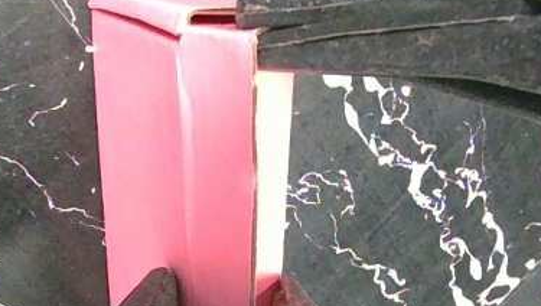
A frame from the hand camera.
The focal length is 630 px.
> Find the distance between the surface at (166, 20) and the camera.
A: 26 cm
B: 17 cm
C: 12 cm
C
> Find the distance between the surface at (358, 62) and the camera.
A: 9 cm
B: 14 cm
A
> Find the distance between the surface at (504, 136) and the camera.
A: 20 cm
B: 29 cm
B
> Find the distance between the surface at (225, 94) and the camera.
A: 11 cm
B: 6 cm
A
